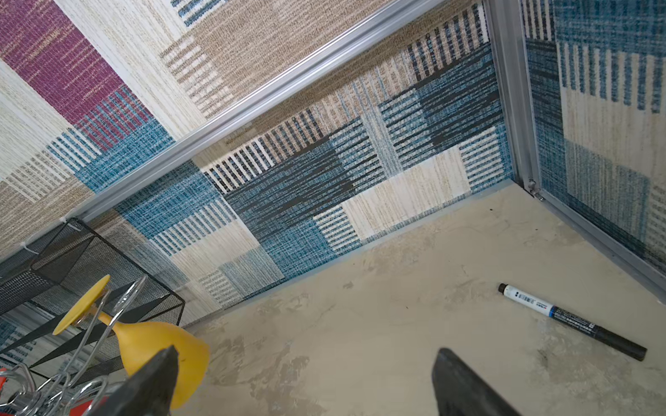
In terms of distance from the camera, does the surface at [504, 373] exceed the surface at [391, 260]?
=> no
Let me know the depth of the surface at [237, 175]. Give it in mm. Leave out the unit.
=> 570
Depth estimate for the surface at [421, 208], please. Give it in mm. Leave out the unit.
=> 638
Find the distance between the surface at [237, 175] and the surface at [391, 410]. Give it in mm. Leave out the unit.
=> 457
